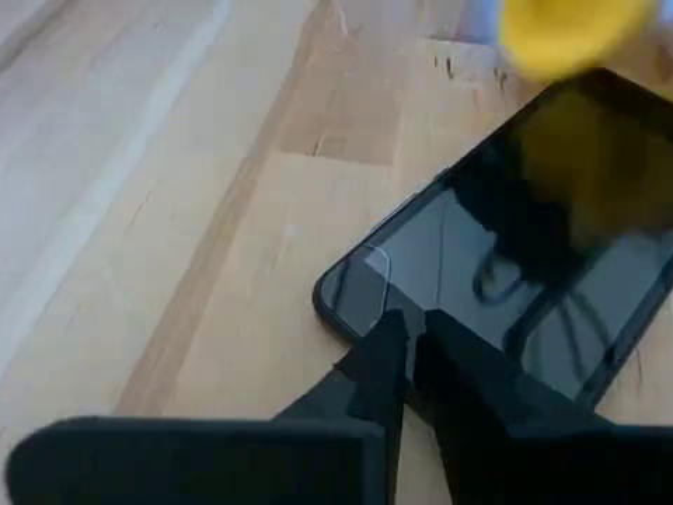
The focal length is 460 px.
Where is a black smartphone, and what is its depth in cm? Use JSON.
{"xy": [543, 243], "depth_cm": 15.1}
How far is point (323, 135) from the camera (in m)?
0.181
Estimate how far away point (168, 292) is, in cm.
13.5
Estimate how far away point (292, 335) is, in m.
0.131
